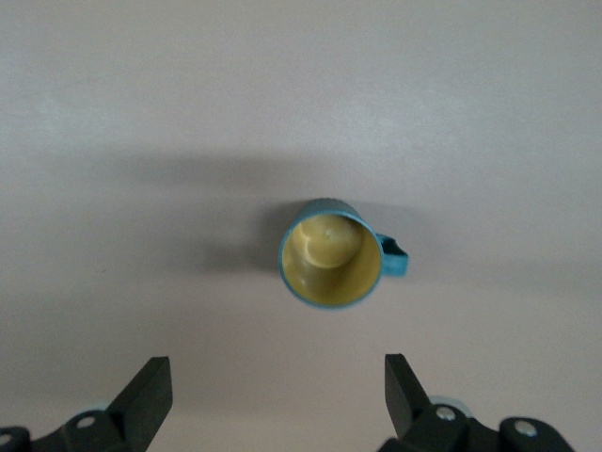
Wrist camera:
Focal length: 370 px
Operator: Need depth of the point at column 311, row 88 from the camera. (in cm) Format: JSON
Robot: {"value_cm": 35.8}
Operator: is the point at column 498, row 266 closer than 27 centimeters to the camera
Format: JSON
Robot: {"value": false}
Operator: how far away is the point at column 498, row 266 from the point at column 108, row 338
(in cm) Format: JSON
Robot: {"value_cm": 44.7}
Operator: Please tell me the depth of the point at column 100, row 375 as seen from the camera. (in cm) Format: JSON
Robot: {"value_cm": 43.4}
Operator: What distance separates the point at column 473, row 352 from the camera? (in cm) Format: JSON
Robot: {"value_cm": 40.8}
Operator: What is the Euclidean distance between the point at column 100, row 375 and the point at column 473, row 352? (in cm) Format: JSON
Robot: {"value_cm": 43.9}
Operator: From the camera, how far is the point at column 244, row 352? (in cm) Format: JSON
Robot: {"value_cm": 42.0}
